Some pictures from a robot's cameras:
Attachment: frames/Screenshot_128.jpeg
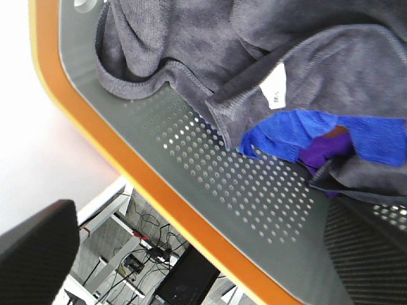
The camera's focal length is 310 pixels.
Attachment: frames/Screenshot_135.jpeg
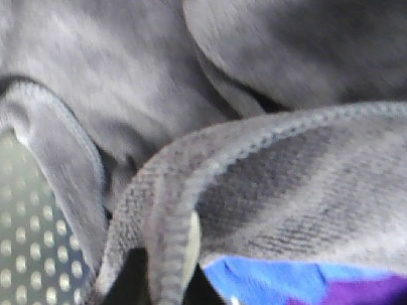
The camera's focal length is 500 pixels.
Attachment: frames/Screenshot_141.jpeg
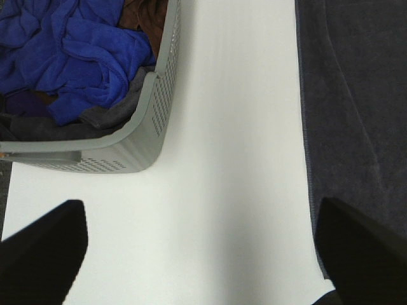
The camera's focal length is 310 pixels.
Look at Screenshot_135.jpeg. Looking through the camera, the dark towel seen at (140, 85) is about 20 cm away.
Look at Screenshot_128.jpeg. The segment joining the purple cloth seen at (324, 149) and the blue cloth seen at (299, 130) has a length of 5 cm.
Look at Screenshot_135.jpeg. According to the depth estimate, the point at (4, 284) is 21 cm from the camera.
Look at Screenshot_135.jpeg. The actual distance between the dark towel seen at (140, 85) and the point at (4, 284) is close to 11 cm.
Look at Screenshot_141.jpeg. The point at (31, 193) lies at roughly 44 cm from the camera.
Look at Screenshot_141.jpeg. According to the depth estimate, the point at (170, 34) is 35 cm from the camera.
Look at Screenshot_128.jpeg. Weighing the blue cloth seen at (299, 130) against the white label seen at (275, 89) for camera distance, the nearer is the white label.
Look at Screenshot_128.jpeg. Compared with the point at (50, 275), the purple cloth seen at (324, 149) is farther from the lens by 26 cm.
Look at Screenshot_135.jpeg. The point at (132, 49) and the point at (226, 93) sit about 4 cm from each other.
